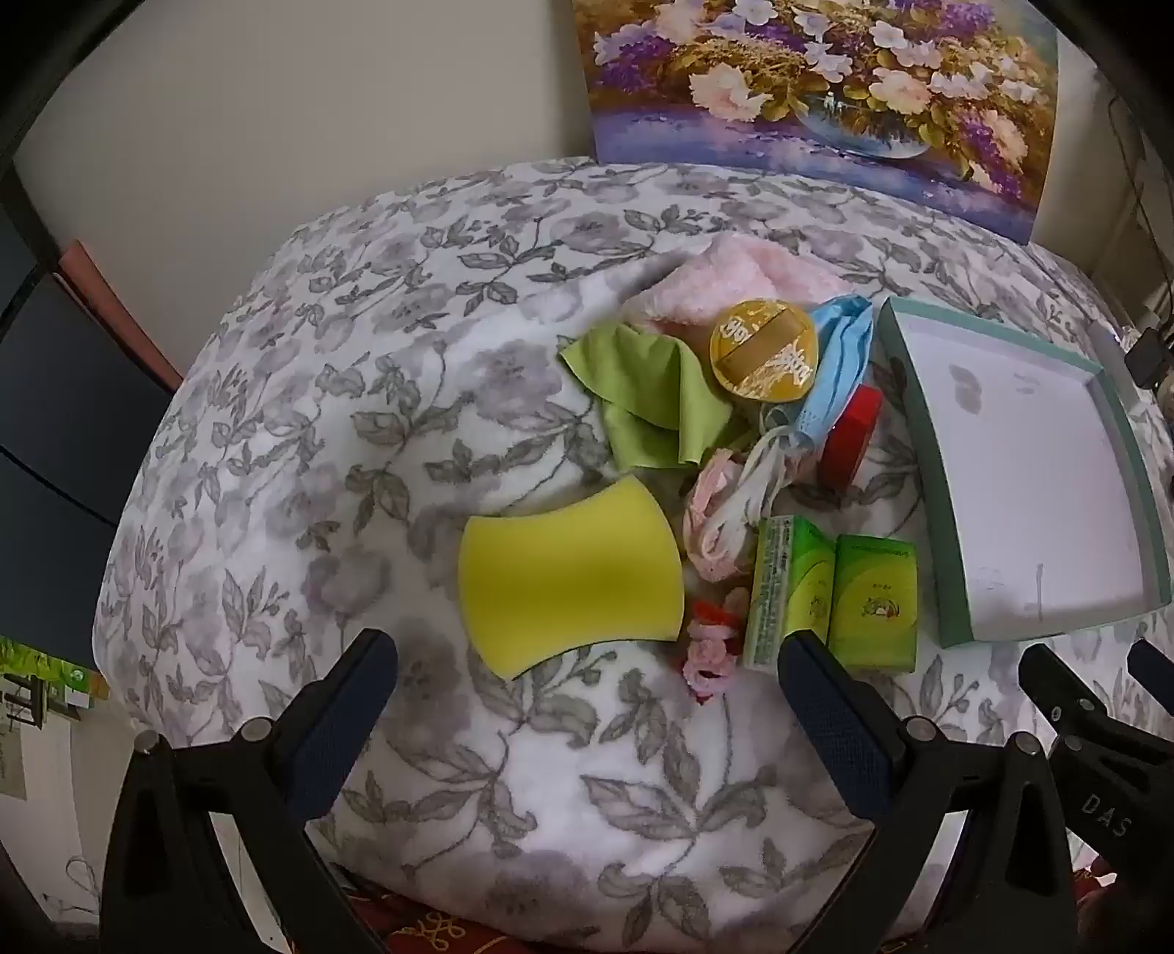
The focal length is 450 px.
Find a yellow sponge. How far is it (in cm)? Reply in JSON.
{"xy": [593, 571], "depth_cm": 18.9}
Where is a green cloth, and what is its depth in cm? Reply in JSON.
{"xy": [666, 412], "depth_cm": 23.0}
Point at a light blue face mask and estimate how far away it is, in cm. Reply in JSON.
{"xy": [792, 428], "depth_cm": 17.2}
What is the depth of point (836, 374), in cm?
17.5
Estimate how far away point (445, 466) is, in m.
0.26
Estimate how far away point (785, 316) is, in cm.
17.5
